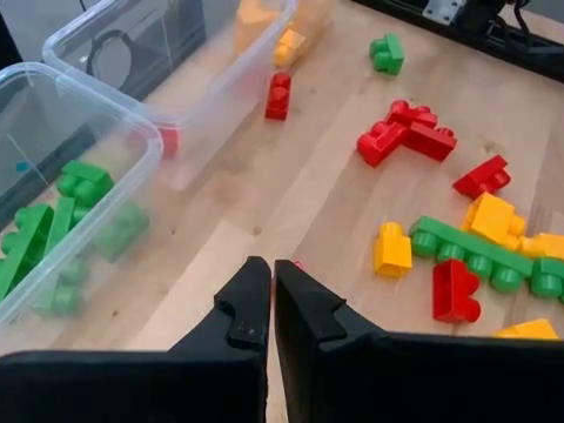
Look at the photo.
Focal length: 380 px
<question>Estimate the yellow block at [391, 266]'s real width, not how big it looks in the image.
[A] 1.1 cm
[B] 2.1 cm
[C] 0.6 cm
[D] 3.8 cm</question>
<answer>[D]</answer>
<question>I need the length of the yellow block at [391, 266].
[A] 6.1 cm
[B] 10.0 cm</question>
<answer>[A]</answer>
<question>Find the distance between the green block at [498, 264] and the red block at [456, 309].
[A] 17.3 cm
[B] 35.9 cm
[C] 4.0 cm
[D] 8.3 cm</question>
<answer>[D]</answer>
<question>The yellow block at [391, 266] — depth?
[A] 80.9 cm
[B] 21.0 cm
[C] 10.7 cm
[D] 41.3 cm</question>
<answer>[D]</answer>
